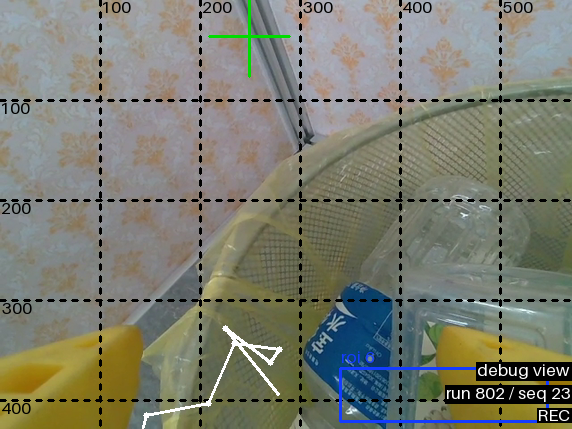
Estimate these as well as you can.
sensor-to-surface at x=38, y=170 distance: 43 centimeters.
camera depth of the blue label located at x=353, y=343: 15 centimeters.
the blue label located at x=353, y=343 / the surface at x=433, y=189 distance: 9 centimeters.
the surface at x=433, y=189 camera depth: 19 centimeters.
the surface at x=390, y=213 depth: 21 centimeters.
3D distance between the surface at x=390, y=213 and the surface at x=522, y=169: 7 centimeters.
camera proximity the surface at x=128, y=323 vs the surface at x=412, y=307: The surface at x=412, y=307.
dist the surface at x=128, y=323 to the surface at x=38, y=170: 25 centimeters.
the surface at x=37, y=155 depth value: 42 centimeters.
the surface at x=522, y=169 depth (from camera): 19 centimeters.
